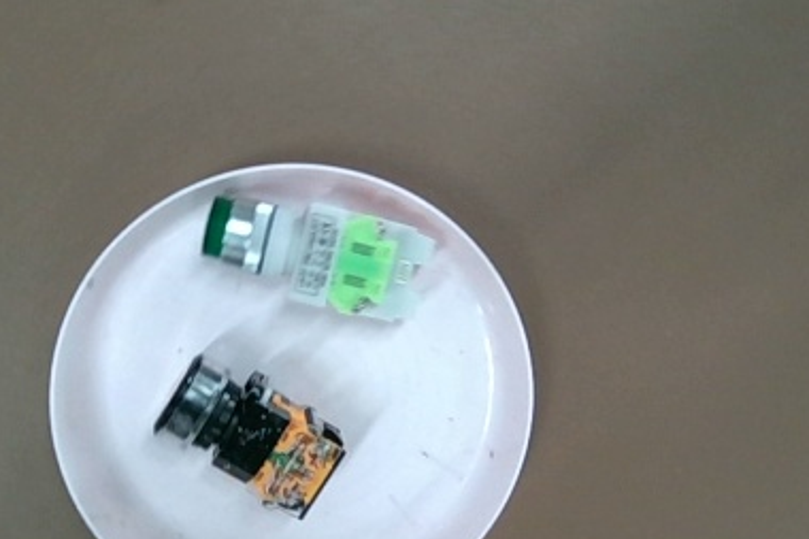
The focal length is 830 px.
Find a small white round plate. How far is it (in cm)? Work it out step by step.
Pixel: (426, 397)
Edge pixels: (50, 397), (533, 397)
Size in pixels = 533 - 50 = 483 px
Actual size ≈ 18.5 cm
Depth = focal length × actual size / size in pixels = 830 × 18.5 / 483 = 31.8 cm
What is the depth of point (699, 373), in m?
0.355
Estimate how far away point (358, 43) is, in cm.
31.5
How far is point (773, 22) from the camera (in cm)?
33.4
